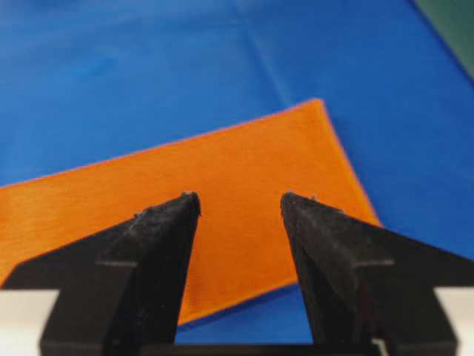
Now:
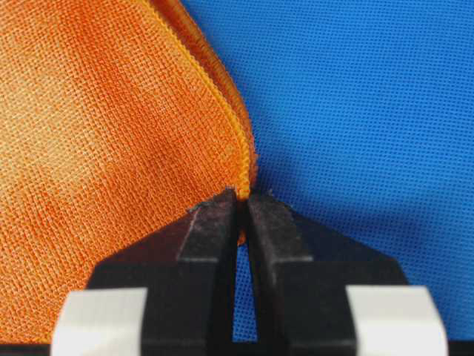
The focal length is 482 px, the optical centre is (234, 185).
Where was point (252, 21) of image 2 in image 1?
[391, 168]
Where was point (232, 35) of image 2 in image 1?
[380, 173]
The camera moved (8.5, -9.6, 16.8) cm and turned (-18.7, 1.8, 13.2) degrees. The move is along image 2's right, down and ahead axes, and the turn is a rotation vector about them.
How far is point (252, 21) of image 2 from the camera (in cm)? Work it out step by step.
Same point in image 1: (391, 168)
Lens distortion: small
Without the rotation = (391, 168) rotated by (18.7, -1.8, -13.2) degrees = (359, -33)
Disparity in x = 359 − 252 = 107 px
Pixels from centre = 359 − 234 = 125 px
Depth = (focal length × move right − pixels from centre × move ahead) / disparity = (482 × 8.5 − 125 × 16.8) / 107 = (4097 − 2100) / 107 = 1997 / 107 = 18.7 cm
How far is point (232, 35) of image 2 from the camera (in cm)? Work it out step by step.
Same point in image 1: (380, 173)
Lens distortion: small
Without the rotation = (380, 173) rotated by (18.7, -1.8, -13.2) degrees = (348, -24)
Disparity in x = 348 − 232 = 116 px
Pixels from centre = 348 − 234 = 114 px
Depth = (focal length × move right − pixels from centre × move ahead) / disparity = (482 × 8.5 − 114 × 16.8) / 116 = (4097 − 1915.2) / 116 = 2181.8 / 116 = 18.8 cm
